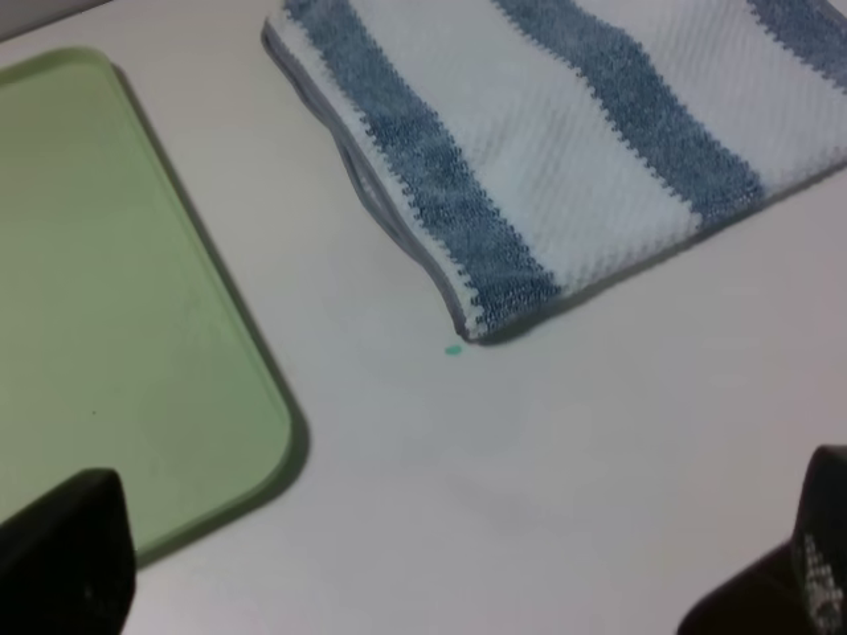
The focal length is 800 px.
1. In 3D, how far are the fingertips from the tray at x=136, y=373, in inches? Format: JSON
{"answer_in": 13.3}
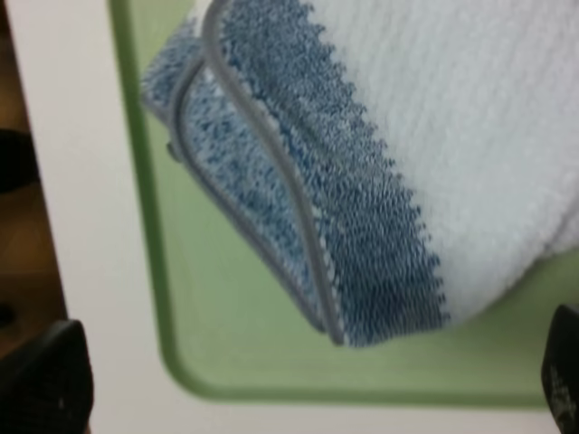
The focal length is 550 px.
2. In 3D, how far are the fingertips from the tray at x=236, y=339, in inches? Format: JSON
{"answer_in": 8.5}
